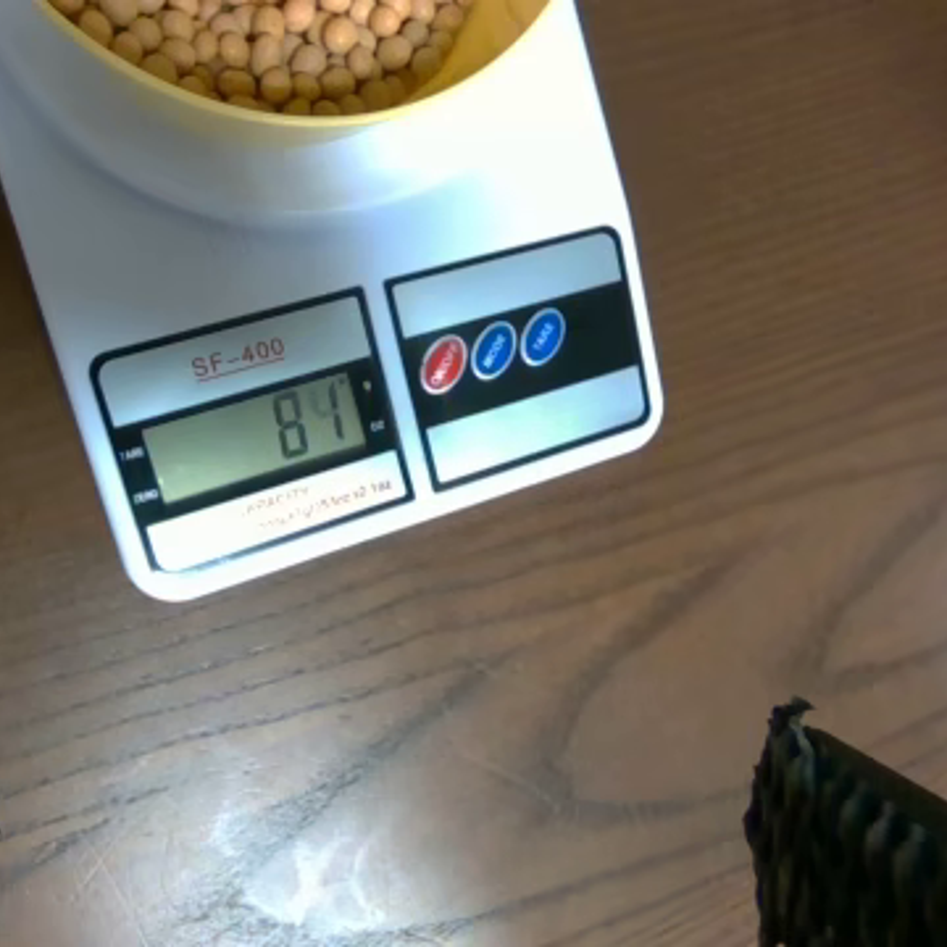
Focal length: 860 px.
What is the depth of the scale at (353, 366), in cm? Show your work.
True span ≈ 15.0 cm
Edges: (40, 308), (606, 134)
Span in pixels = √((606 − 40)² + (308 − 134)²) = 592 px
Distance from the camera = focal length × true span / span in pixels = 860 × 15.0 / 592 = 21.8 cm
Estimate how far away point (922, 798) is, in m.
0.076
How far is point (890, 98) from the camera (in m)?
0.280
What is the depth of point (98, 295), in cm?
19.3
